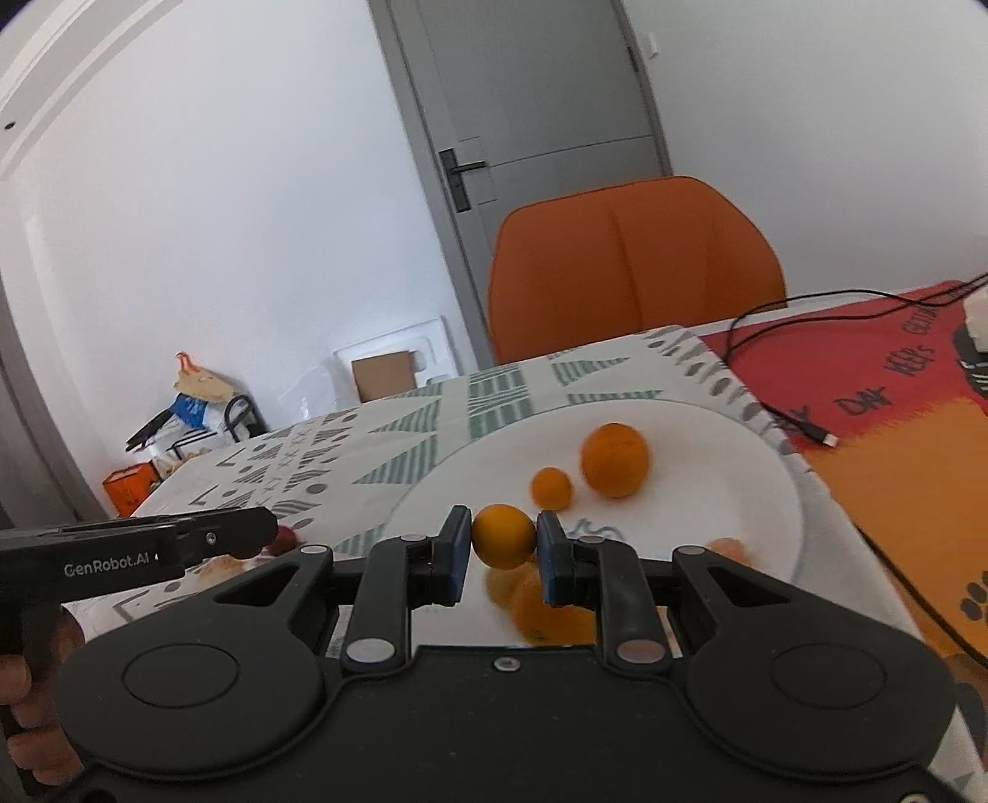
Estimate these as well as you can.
In the robot's view, is the orange at (615, 461) wider than 1.7 centimeters?
yes
From the white plate at (715, 480) to the orange at (615, 461): what is the 3D move in camera-relative left/right, up/down and forward/back? (in centimeters) Use signs: + is right and up and forward.
[-4.9, +0.9, +2.0]
